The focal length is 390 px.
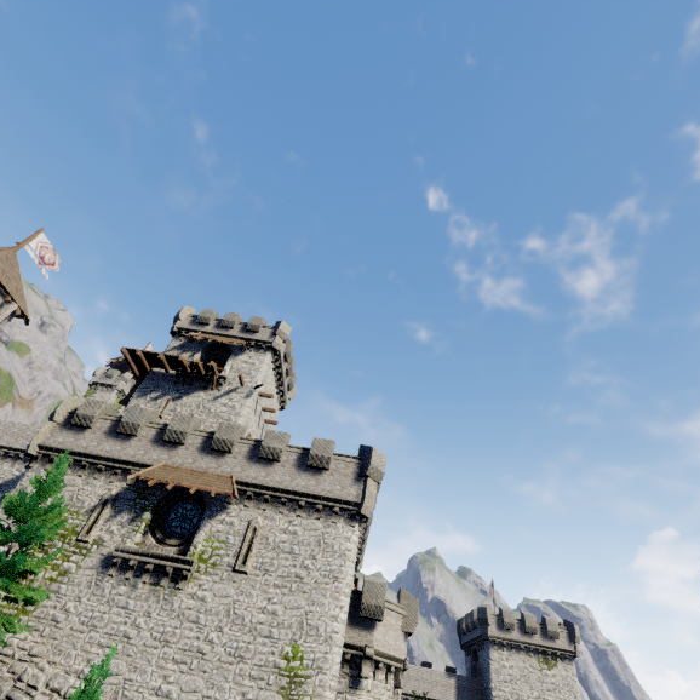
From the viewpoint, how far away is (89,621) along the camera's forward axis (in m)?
18.1

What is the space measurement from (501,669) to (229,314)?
48820mm

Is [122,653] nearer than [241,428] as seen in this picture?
Yes

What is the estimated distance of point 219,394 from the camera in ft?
111

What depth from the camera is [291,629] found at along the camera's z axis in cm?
1817

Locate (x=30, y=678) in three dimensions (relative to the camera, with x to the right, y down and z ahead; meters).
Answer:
(-13.25, 13.72, 16.29)

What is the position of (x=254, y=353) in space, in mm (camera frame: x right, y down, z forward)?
(-9080, 439, 37237)

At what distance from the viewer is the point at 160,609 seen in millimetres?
18520

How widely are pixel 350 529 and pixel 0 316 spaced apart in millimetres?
34030

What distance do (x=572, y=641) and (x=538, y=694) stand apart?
22.9 ft

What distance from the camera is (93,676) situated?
36.9 ft

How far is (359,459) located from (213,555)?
30.6 feet

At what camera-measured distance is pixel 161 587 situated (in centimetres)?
1912

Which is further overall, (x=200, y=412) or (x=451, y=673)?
(x=451, y=673)

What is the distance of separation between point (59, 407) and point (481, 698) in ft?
169

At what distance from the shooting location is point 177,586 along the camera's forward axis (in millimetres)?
19186

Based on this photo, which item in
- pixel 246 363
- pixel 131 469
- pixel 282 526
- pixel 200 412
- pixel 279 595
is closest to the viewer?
pixel 279 595

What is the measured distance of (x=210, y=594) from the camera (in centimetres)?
1902

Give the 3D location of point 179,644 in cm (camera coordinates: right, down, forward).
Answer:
(-771, 1343, 1764)

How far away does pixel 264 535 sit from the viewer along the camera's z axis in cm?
2094

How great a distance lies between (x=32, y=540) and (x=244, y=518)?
922 centimetres

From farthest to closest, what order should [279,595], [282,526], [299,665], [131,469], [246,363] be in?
[246,363] → [131,469] → [282,526] → [279,595] → [299,665]

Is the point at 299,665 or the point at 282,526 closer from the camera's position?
the point at 299,665
